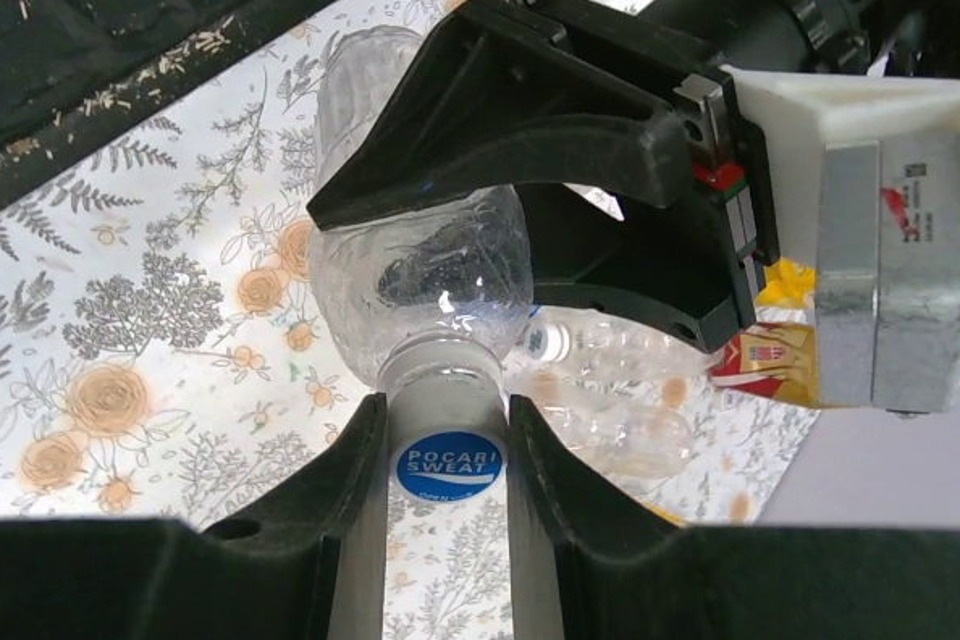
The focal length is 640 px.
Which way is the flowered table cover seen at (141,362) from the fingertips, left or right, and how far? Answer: Left: 182 mm.
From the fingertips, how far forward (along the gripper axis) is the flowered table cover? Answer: 136 mm.
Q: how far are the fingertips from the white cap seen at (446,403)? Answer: 8 mm.
